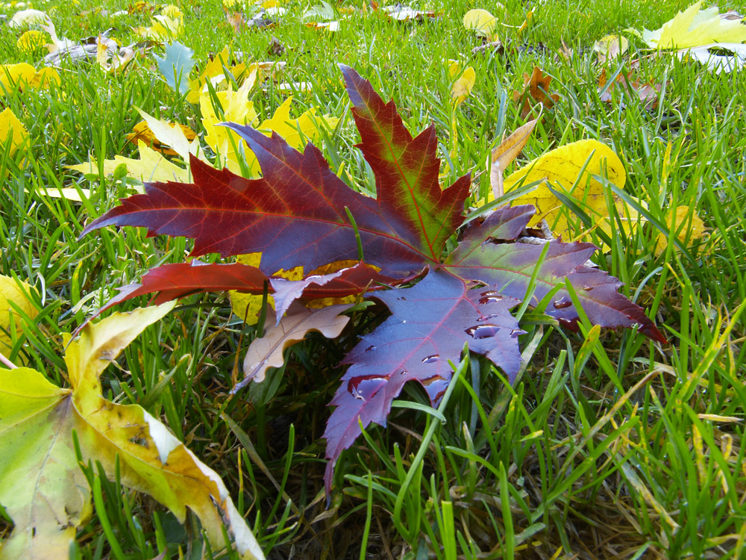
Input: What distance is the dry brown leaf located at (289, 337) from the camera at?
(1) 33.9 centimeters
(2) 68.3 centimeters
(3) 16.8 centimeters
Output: 3
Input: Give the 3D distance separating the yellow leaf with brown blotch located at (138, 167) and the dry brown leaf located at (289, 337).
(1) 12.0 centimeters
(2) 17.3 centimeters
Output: 1
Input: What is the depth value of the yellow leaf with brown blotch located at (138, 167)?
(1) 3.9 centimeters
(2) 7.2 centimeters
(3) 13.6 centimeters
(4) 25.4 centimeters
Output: 4
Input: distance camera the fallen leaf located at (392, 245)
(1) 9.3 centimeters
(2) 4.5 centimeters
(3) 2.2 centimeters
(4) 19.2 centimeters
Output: 4
